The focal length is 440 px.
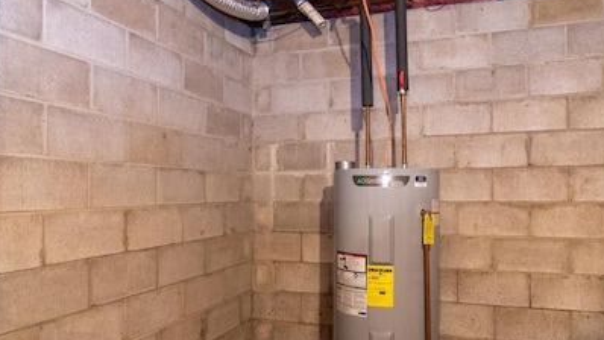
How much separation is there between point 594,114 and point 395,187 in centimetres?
110

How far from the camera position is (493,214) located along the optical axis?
86.5 inches

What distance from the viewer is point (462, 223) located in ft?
7.39

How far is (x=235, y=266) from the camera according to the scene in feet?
8.29

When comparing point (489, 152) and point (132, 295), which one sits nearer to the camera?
point (132, 295)

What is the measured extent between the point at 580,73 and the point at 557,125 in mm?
276

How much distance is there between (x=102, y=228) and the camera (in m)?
1.70

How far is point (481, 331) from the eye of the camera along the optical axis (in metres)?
2.19

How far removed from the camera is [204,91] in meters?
2.32

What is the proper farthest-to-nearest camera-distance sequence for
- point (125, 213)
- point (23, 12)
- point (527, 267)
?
point (527, 267) → point (125, 213) → point (23, 12)

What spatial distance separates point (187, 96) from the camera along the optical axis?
2192 millimetres

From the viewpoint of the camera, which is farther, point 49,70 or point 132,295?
point 132,295

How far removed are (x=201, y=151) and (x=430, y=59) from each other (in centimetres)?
132

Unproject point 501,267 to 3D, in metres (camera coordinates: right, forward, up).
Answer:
(1.03, 2.17, -0.51)

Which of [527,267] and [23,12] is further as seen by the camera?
[527,267]

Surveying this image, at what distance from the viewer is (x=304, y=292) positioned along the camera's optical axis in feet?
8.41

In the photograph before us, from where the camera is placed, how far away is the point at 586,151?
6.74ft

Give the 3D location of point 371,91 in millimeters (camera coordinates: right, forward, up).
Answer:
(358, 2220, 398)

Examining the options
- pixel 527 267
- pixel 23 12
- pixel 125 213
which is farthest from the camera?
pixel 527 267

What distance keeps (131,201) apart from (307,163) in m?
1.06

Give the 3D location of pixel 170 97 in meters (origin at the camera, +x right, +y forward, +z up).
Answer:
(-0.60, 2.08, 0.33)

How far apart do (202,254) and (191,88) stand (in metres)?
0.83

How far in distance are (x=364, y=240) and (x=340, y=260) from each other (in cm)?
17
